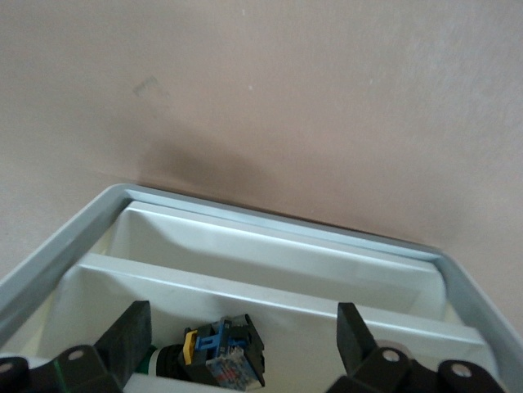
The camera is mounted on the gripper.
Q: Looking at this frame, how far are the fingertips from the drawer at x=270, y=245?
Options: 3.7 centimetres | 12.7 centimetres | 5.6 centimetres | 8.5 centimetres
A: 8.5 centimetres
